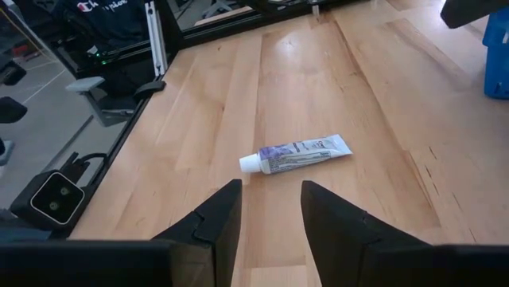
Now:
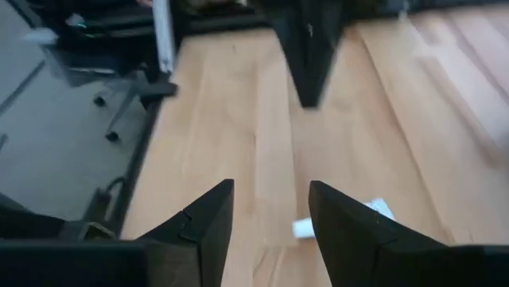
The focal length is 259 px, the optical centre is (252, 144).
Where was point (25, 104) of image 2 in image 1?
[74, 151]
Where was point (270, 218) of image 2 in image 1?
[226, 166]
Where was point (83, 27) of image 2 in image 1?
[99, 56]
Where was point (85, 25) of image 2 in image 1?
[100, 54]
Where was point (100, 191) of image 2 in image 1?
[77, 156]
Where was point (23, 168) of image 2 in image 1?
hidden
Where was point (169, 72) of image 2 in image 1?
[160, 75]
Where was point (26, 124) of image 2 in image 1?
hidden
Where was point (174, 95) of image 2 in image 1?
[162, 89]
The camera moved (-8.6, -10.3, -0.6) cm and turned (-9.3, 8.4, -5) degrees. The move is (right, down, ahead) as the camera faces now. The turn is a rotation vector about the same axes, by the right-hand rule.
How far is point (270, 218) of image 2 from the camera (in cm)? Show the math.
Match in image 1: (226, 166)
Lens distortion: small
With the camera's turn undone = (226, 166) rotated by (9.3, -8.4, 5) degrees = (187, 120)
Parallax in y = 120 - 218 = -98 px
Pixels from centre = 120 - 144 = -24 px
Depth = (focal length * move down - pixels from centre * move ahead) / parallax = (259 * (-10.3) - (-24) * (-0.6)) / (-98) = (-2667.7 - 14.4) / (-98) = -2682.1 / (-98) = 27.4 cm
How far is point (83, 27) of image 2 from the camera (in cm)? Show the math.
Match in image 1: (99, 56)
Lens distortion: small
With the camera's turn undone = (99, 56) rotated by (9.3, -8.4, 5) degrees = (39, -25)
Parallax in y = -25 - 27 = -52 px
Pixels from centre = -25 - 144 = -169 px
Depth = (focal length * move down - pixels from centre * move ahead) / parallax = (259 * (-10.3) - (-169) * (-0.6)) / (-52) = (-2667.7 - 101.4) / (-52) = -2769.1 / (-52) = 53.3 cm
